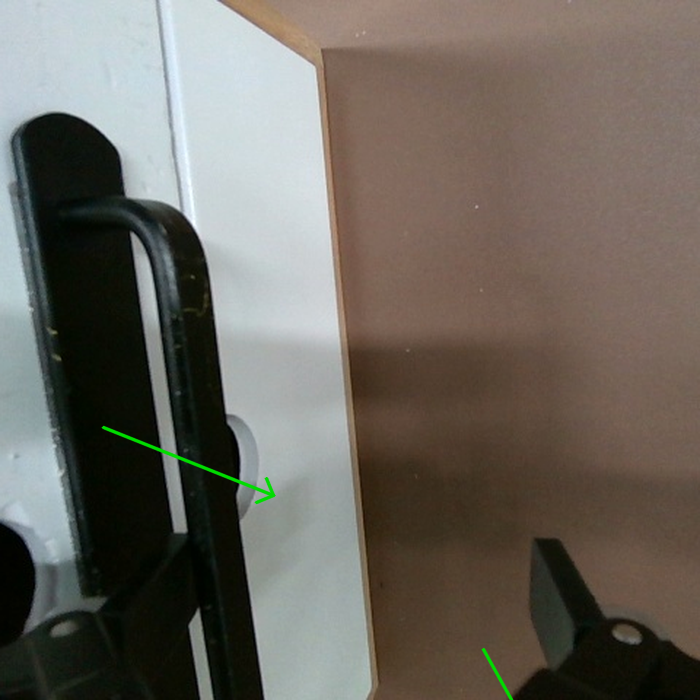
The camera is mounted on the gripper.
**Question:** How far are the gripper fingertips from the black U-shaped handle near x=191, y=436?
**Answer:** 0.066 meters.

